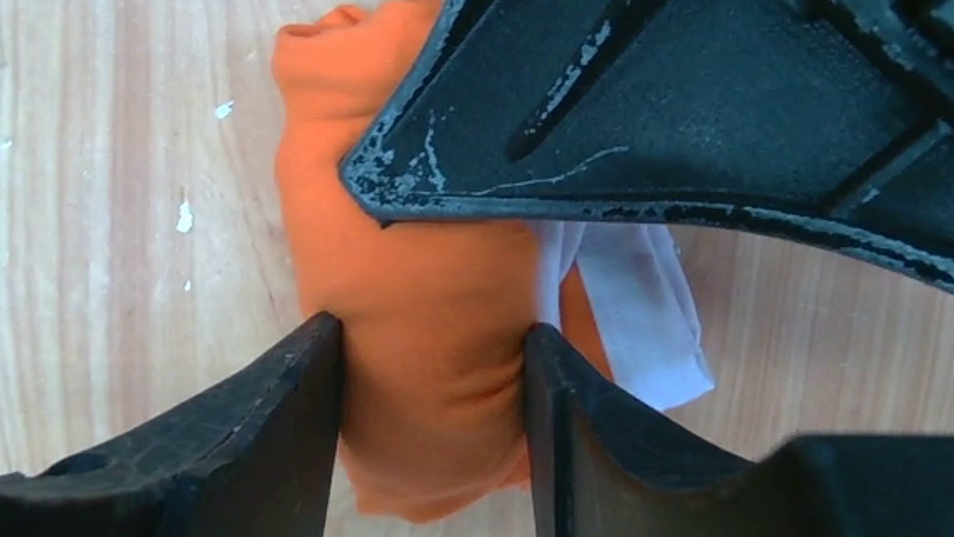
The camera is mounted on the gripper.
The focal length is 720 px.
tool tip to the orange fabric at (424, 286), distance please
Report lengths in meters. 0.020 meters
